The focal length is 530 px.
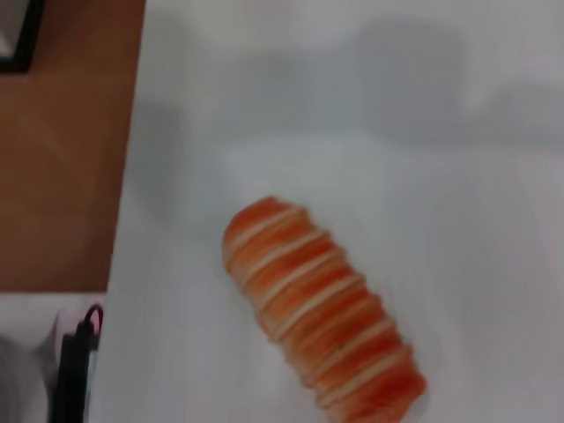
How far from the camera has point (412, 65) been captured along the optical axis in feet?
1.373

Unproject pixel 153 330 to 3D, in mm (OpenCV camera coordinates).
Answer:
(-80, 70, 321)

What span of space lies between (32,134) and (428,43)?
1.135m

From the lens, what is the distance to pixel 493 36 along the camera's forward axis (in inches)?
17.15

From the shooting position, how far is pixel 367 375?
283 mm

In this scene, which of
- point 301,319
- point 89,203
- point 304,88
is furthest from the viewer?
point 89,203

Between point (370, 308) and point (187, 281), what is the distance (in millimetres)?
115

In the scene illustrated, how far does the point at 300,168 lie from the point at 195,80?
0.362 feet

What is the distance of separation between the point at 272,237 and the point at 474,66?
0.750ft

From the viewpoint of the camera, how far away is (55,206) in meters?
1.218

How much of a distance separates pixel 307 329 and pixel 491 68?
0.263 m

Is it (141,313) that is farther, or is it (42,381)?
(42,381)

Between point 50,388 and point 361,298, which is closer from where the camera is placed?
point 361,298

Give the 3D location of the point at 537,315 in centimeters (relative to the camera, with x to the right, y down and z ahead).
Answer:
(15.2, 6.2, 32.8)

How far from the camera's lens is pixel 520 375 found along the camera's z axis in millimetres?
313

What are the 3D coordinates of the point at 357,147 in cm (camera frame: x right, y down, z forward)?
(5.0, -4.7, 38.2)

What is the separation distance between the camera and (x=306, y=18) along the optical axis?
439mm

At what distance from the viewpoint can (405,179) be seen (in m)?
0.371

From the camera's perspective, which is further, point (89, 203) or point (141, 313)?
point (89, 203)

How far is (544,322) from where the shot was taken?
326mm

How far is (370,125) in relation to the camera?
0.391 m

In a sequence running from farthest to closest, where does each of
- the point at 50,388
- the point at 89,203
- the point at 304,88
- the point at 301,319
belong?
the point at 89,203 → the point at 50,388 → the point at 304,88 → the point at 301,319

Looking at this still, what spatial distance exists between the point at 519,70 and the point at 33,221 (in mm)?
1089
